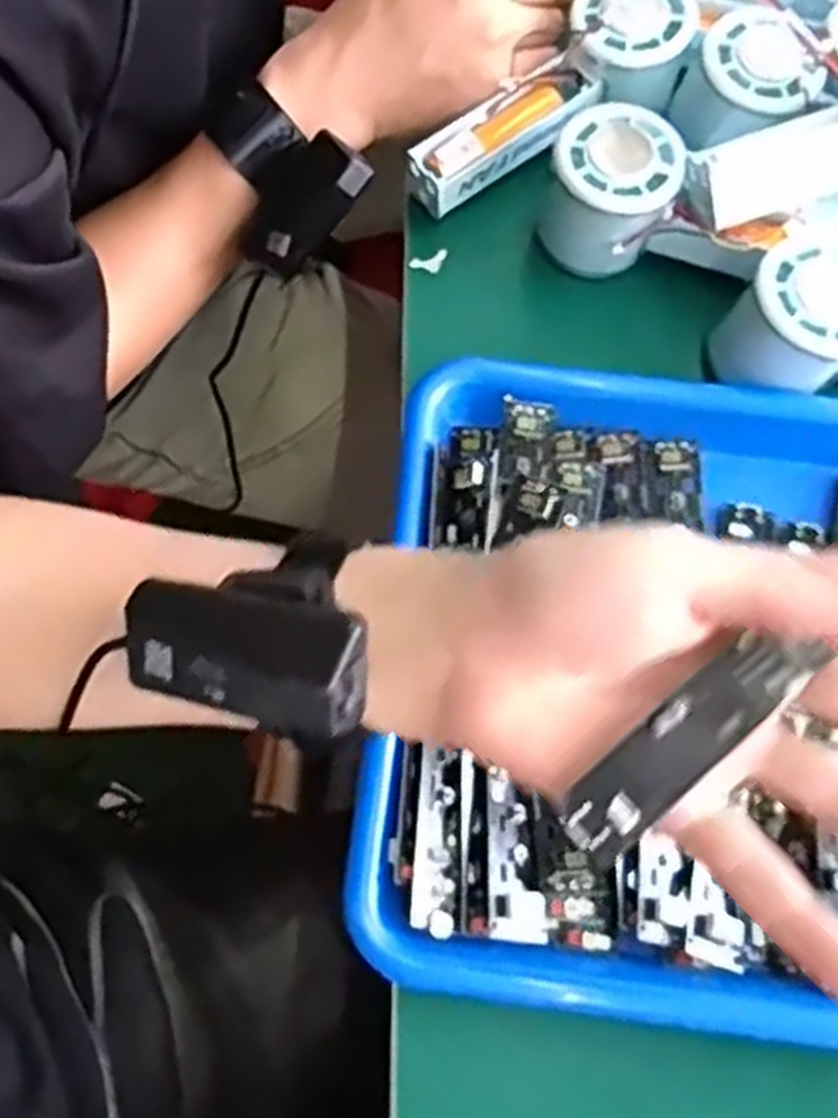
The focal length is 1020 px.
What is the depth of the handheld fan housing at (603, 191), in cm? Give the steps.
Endpoints: (612, 102), (612, 276)
Actual span ≈ 8.1 cm
Span in pixels = 276 - 102 = 174 px
Depth = focal length · actual span / span in pixels = 1020 · 8.1 / 174 = 47.5 cm
